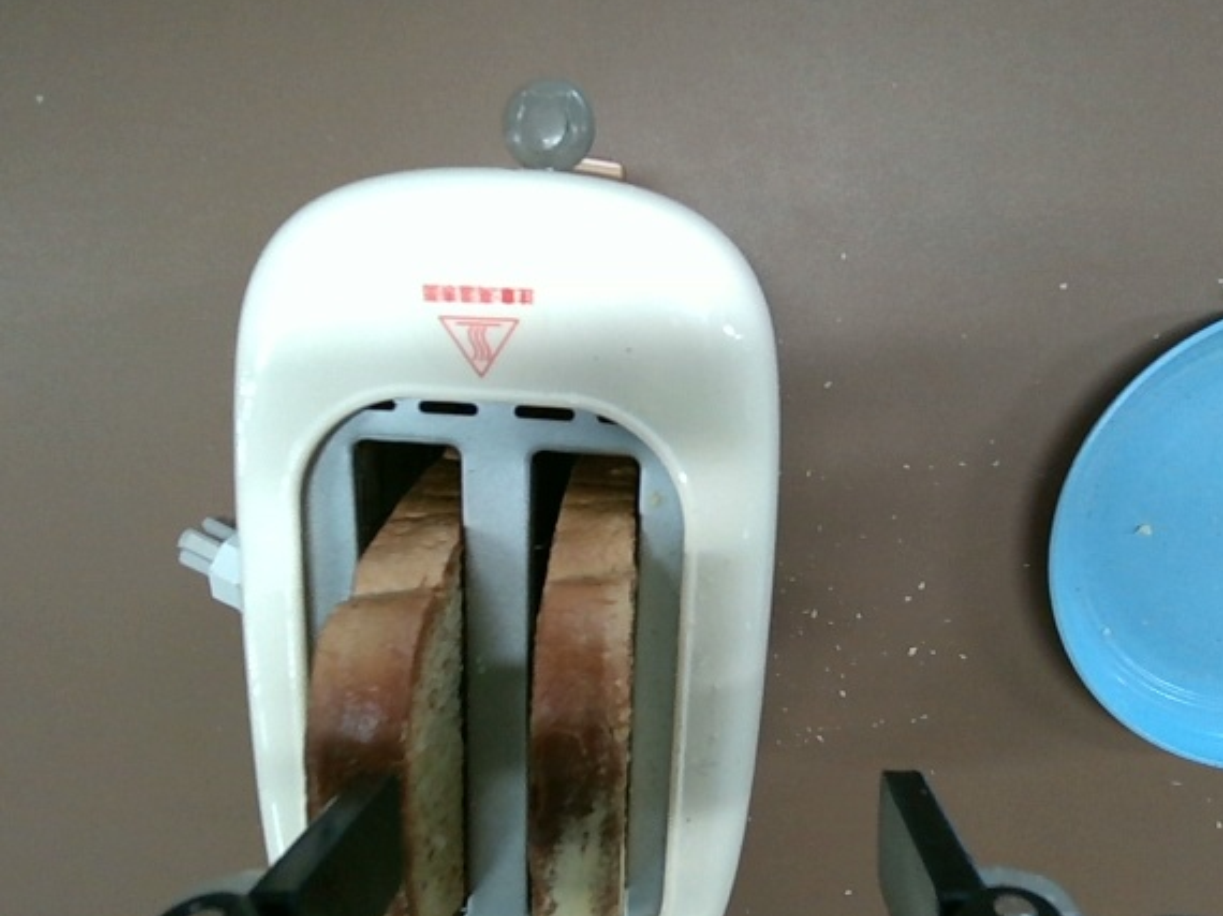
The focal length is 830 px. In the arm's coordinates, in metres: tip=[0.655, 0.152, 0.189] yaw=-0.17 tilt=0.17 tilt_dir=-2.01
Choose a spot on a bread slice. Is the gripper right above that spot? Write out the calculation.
Bread slice: pixel (584, 629)
Going straight down, the gripper lands at: (658, 700)
Gap right in the picture ~ -0.010 m
Gap up in the picture ~ 0.035 m
Picture right, in the arm's axes = (cos(yaw), sin(yaw)) = (cos(-0.17), sin(-0.17)) = (0.986, -0.169)
Picture up, in the arm's axes = (-sin(yaw), cos(yaw)) = (0.169, 0.986)
Move = gap right * picture right + gap up * picture up = -0.010 * (0.986, -0.169) + 0.035 * (0.169, 0.986) = (-0.004, 0.036) m
Target = tip + move = (0.655, 0.152) + (-0.004, 0.036) = (0.651, 0.188) m
Length of the move = sqrt((-0.004)**2 + 0.036**2) = 0.036 m
Lined up (within 0.02 m)? 0.036 >= 0.02, so no
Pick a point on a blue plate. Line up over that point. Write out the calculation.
Blue plate: pixel (1213, 522)
Going straight down, the gripper lands at: (658, 700)
Gap right in the picture ~ 0.217 m
Gap up in the picture ~ -0.006 m (measured in the arm's xy plane; from this camera angle, the point appears above the landing spot)
Picture right, in the arm's axes = (cos(yaw), sin(yaw)) = (cos(-0.17), sin(-0.17)) = (0.986, -0.169)
Picture up, in the arm's axes = (-sin(yaw), cos(yaw)) = (0.169, 0.986)
Move = gap right * picture right + gap up * picture up = 0.217 * (0.986, -0.169) + (-0.006) * (0.169, 0.986) = (0.213, -0.043) m
Target = tip + move = (0.655, 0.152) + (0.213, -0.043) = (0.868, 0.109) m
Length of the move = sqrt(0.213**2 + (-0.043)**2) = 0.217 m
Lined up before the move (within 0.02 m)? 0.217 >= 0.02, so no
